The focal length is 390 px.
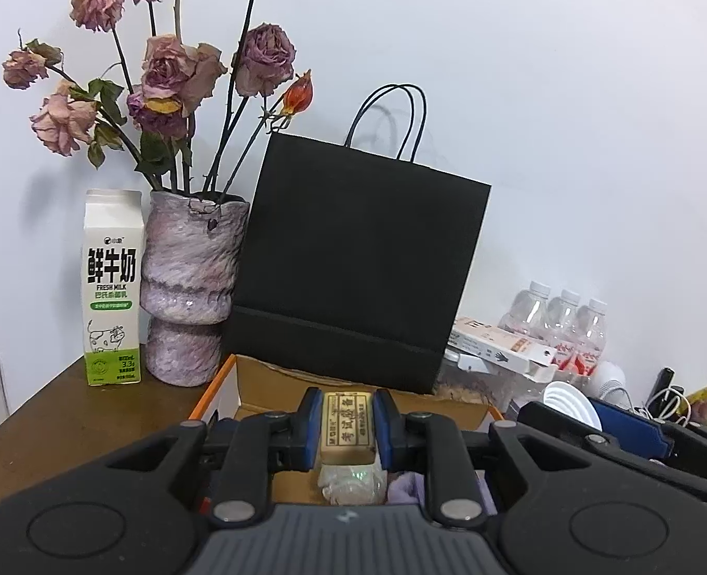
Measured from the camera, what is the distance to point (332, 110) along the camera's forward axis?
19.15 inches

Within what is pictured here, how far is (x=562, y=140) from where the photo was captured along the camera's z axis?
1.638 ft

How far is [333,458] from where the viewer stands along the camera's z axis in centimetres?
11.8

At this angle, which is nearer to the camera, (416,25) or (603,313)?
(416,25)

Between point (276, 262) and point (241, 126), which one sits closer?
point (276, 262)

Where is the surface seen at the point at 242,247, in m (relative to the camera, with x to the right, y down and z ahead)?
(-0.132, -0.048, 0.448)

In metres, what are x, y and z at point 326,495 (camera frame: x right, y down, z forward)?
(-0.023, 0.178, 0.299)

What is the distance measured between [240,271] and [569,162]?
1.631 feet

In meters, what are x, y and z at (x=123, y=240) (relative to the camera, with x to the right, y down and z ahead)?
(-0.253, -0.054, 0.372)

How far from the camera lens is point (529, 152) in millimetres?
504

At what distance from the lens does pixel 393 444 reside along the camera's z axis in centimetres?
9.6

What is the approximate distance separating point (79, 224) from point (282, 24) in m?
0.44

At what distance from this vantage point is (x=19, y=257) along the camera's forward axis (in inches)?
20.12

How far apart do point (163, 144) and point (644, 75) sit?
30.25 inches

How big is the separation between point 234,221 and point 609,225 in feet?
1.86

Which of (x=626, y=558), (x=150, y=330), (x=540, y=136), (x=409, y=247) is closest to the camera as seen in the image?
(x=626, y=558)

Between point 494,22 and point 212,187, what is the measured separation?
0.47 meters

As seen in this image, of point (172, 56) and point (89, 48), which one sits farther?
point (89, 48)

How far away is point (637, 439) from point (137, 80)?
669 millimetres

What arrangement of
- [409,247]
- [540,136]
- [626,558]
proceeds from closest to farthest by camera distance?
1. [626,558]
2. [409,247]
3. [540,136]

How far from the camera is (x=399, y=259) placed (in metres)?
0.42

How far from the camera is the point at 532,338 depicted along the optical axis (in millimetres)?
515

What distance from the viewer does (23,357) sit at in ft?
1.83
